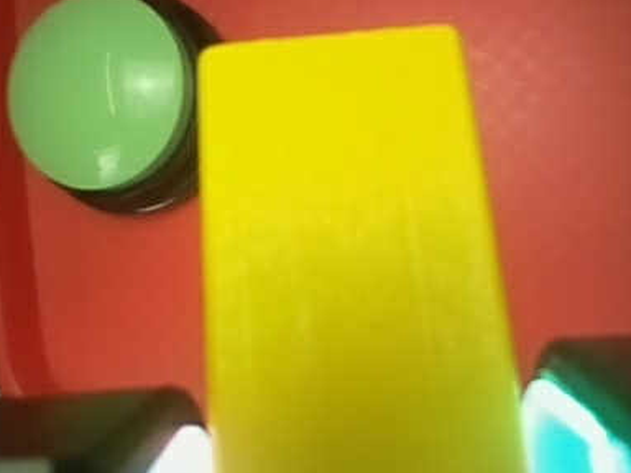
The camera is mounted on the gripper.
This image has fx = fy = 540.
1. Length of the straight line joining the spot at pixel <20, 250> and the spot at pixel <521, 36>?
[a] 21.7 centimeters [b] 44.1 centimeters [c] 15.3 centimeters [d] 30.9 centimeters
[a]
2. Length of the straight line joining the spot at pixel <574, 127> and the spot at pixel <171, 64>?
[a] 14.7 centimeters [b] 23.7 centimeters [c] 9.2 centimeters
[a]
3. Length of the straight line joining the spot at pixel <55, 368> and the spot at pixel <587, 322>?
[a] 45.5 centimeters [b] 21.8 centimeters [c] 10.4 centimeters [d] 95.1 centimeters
[b]
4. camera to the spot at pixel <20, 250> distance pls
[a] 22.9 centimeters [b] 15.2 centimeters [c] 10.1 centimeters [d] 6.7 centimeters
[a]
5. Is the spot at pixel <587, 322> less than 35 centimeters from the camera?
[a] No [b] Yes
[b]
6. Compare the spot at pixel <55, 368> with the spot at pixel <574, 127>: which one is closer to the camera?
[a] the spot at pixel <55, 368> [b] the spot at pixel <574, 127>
[b]
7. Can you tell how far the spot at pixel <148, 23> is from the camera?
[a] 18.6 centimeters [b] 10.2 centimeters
[a]
